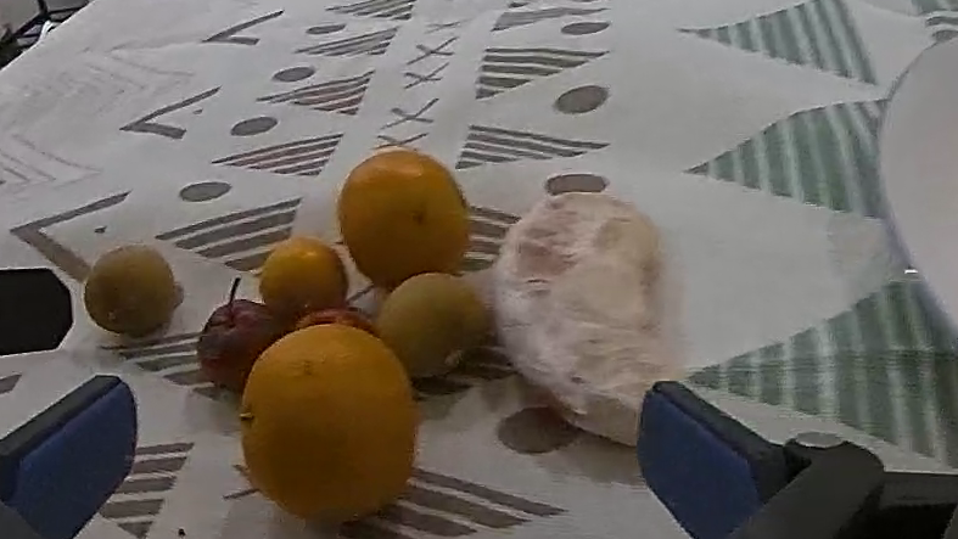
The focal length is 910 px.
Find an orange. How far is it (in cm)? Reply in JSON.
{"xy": [328, 403], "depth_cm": 18.2}
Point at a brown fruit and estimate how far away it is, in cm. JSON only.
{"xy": [130, 293], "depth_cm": 25.9}
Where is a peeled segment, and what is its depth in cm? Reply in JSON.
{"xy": [577, 278], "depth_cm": 22.5}
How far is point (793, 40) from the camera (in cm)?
32.0
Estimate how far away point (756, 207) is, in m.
0.25
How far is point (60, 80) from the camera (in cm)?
45.7
